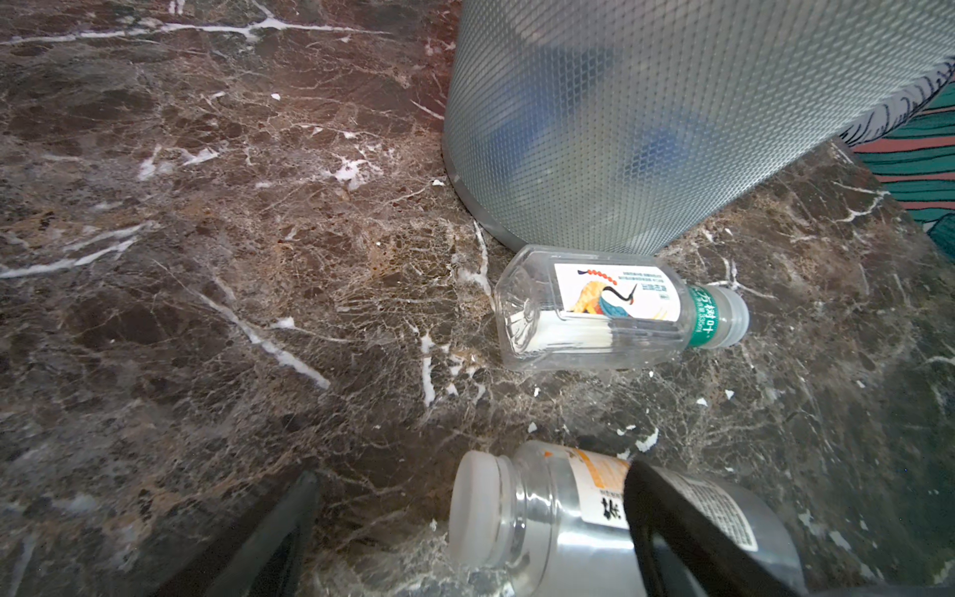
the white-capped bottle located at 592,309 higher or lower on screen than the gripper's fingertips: higher
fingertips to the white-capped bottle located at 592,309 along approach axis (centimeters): 8.4
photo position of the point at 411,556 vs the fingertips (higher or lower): lower
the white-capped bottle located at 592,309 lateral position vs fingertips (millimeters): right 64
